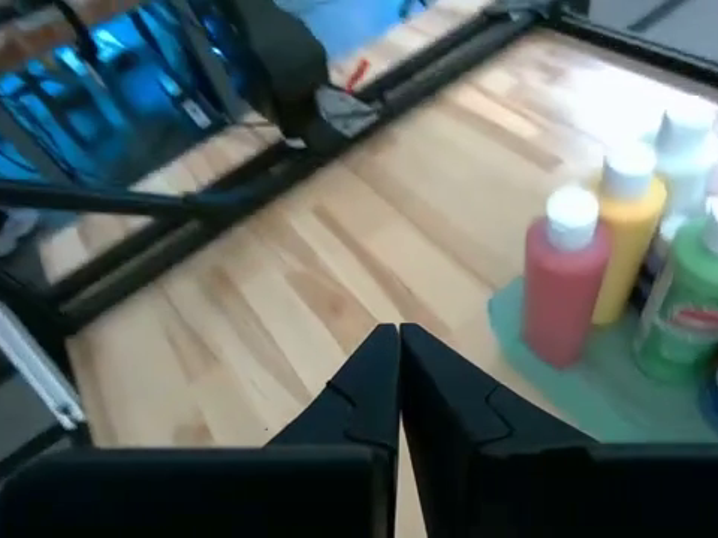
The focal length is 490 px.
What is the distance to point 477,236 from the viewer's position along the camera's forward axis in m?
0.48

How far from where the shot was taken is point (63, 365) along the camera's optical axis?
517 mm

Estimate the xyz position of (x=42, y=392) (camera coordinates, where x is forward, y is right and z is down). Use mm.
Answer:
(462, -301, 118)

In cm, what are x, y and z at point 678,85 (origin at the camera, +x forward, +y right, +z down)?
(53.6, 35.9, -20.6)

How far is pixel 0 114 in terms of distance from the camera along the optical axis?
1268mm

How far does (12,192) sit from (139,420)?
23.2 centimetres

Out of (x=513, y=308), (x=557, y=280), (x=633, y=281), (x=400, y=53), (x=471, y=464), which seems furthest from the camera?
(x=400, y=53)

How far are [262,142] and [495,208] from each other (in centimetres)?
32.5

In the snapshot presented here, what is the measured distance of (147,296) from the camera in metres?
0.55

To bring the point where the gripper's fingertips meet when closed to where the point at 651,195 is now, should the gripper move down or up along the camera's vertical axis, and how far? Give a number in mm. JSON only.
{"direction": "up", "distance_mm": 63}

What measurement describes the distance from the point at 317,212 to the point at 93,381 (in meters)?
0.29

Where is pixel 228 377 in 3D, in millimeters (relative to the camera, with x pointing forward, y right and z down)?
(458, -123, 102)

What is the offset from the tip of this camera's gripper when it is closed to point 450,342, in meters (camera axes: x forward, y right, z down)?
(0.315, 0.069, 0.047)

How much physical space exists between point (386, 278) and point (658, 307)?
0.24 m

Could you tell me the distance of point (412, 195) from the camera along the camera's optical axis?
53.8 cm

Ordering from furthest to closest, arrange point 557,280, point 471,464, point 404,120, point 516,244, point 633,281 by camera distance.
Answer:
point 404,120
point 516,244
point 633,281
point 557,280
point 471,464

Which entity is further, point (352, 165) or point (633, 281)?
point (352, 165)

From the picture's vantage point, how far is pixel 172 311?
52.2 cm

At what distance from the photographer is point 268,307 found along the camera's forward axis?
49.5 cm

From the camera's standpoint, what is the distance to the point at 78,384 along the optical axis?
497mm

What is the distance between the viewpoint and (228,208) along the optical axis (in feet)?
1.84

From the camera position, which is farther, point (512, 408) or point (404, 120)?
point (404, 120)

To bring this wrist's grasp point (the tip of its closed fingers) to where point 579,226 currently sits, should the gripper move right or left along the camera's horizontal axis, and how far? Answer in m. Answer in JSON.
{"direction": "right", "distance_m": 0.112}

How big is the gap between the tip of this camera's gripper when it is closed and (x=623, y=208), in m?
0.24

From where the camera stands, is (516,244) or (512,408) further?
(516,244)

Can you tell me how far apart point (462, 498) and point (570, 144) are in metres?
0.54

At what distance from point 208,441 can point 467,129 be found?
1.440 feet
